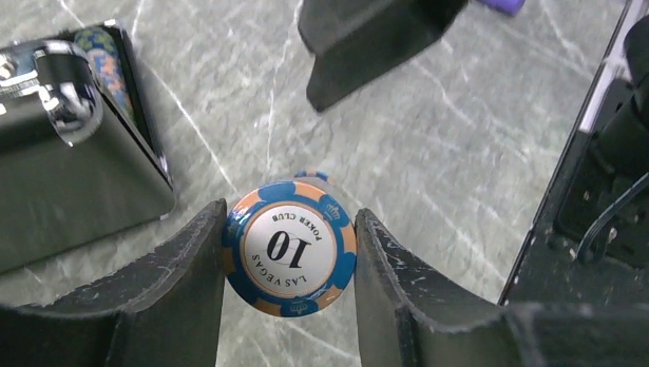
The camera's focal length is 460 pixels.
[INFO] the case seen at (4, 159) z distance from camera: 14.8 cm.
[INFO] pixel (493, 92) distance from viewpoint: 45.2 cm.
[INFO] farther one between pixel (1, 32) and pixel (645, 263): Pixel (1, 32).
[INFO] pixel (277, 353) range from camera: 31.8 cm.
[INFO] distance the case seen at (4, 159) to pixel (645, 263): 40.9 cm.
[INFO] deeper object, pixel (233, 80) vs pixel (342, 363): Pixel (233, 80).
